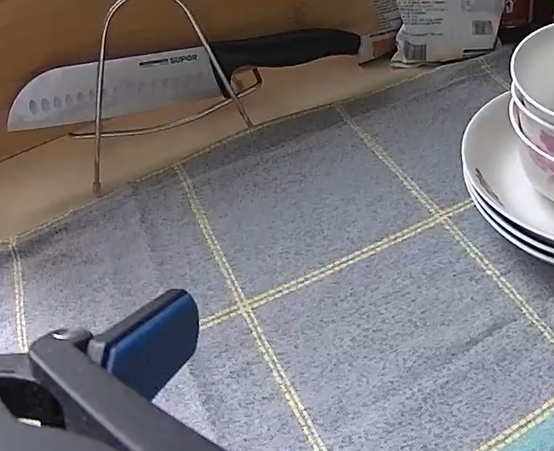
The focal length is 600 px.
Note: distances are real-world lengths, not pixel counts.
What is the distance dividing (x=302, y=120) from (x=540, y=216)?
0.224 m

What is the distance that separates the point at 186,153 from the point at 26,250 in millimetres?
158

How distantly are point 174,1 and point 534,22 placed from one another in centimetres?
37.8

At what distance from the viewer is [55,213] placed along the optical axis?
47.6cm

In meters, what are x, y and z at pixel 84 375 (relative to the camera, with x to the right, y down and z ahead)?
(-0.031, 0.024, 0.091)

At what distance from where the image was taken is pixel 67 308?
40.2 centimetres

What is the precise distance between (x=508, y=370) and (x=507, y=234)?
3.31 inches

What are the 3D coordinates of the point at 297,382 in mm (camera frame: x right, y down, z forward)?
(10, 90, 337)

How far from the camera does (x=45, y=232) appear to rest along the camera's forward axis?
455mm

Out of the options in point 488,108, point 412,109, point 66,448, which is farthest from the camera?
point 412,109

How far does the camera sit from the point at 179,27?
1.482 ft

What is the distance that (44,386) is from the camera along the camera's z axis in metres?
0.092

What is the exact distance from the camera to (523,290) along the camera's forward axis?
0.349 meters

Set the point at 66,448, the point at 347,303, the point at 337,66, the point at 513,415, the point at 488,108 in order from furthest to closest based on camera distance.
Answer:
the point at 337,66, the point at 488,108, the point at 347,303, the point at 513,415, the point at 66,448

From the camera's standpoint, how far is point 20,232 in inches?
18.43

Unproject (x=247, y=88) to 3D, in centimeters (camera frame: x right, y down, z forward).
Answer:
(-2.6, -11.0, 48.3)

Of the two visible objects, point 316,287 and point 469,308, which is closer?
point 469,308

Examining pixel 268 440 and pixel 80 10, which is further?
pixel 80 10

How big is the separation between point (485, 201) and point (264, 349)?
163mm

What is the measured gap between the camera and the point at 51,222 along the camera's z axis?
0.465 meters

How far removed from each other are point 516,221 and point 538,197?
6.4cm

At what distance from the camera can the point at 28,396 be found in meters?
0.093
